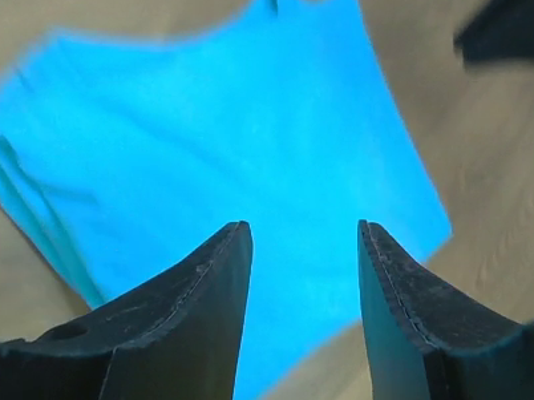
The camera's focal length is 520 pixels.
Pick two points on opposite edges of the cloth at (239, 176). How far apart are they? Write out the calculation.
Physical span ≈ 21.2 cm
Opposite edges: (131, 40), (355, 321)
Span in the image = √((355 − 131)² + (321 − 40)²) = 359 px
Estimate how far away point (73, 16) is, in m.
0.285
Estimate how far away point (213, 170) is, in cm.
30.5
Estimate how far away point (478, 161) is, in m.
0.476
